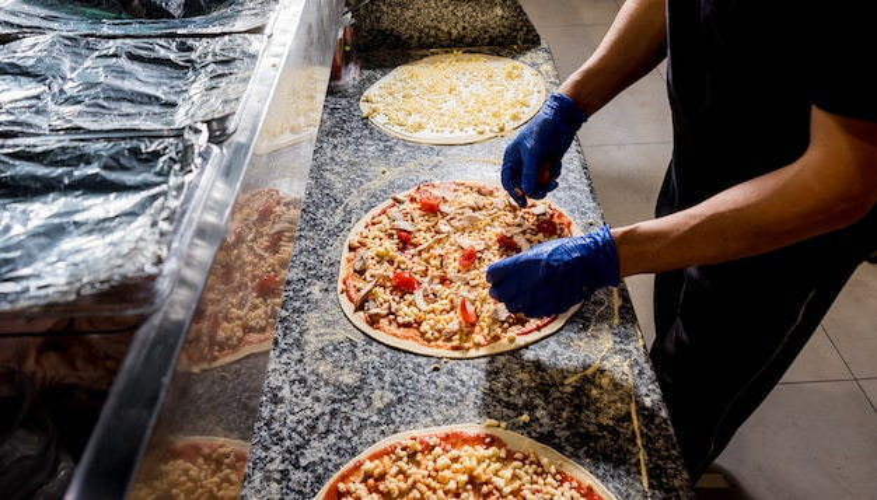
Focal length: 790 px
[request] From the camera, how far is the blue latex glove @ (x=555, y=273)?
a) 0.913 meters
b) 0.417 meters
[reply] a) 0.913 meters
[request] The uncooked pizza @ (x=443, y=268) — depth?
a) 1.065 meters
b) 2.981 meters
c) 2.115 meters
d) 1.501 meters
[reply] a) 1.065 meters
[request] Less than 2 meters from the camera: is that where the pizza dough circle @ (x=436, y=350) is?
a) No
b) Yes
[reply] b) Yes
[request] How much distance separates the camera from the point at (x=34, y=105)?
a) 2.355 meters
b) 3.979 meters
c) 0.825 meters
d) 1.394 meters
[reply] c) 0.825 meters
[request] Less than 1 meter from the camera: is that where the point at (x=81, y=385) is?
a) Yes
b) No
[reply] a) Yes
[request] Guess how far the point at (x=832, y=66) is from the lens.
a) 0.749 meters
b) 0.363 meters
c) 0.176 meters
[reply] a) 0.749 meters
